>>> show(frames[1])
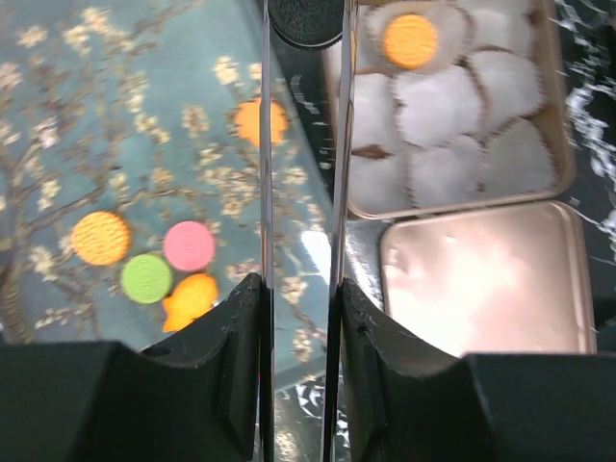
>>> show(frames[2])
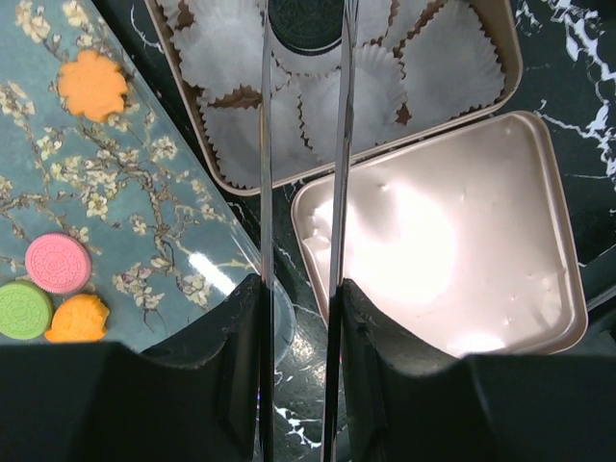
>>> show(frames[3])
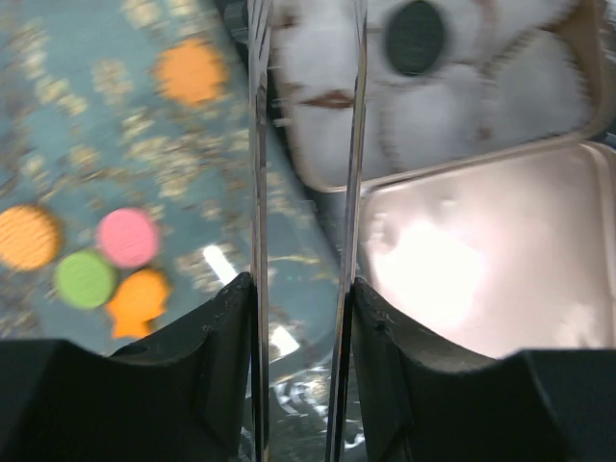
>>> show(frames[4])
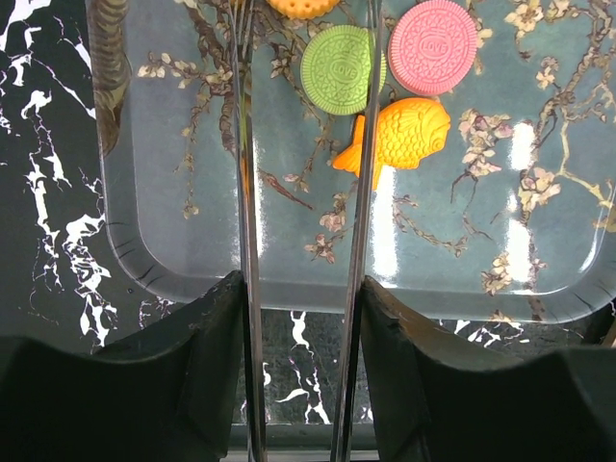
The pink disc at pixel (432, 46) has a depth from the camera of 19.2 centimetres.
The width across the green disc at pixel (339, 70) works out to 3.5 centimetres.
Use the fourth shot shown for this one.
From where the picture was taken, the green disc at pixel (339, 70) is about 19.4 centimetres away.
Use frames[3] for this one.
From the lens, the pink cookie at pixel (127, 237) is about 27.8 centimetres away.
